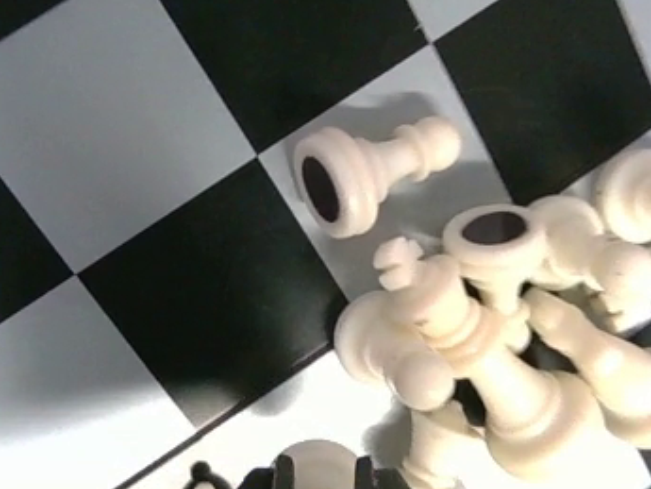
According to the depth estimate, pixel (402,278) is 4.2in from the camera.
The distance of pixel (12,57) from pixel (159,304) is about 1.6in.
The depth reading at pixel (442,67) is 4.5in.
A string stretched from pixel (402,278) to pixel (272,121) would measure 1.2in.
